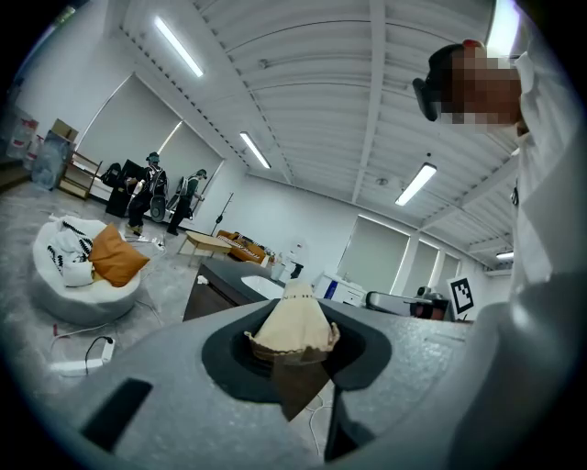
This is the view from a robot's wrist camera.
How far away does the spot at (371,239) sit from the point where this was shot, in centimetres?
Roughly 336.3 cm.
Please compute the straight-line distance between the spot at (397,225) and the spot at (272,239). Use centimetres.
Roughly 353.6 cm.
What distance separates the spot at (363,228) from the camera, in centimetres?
Roughly 346.9 cm.
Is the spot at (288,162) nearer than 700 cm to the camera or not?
Yes.
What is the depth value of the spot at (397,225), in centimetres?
Roughly 323.3 cm.
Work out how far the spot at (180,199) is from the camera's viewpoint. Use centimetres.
Roughly 280.8 cm.
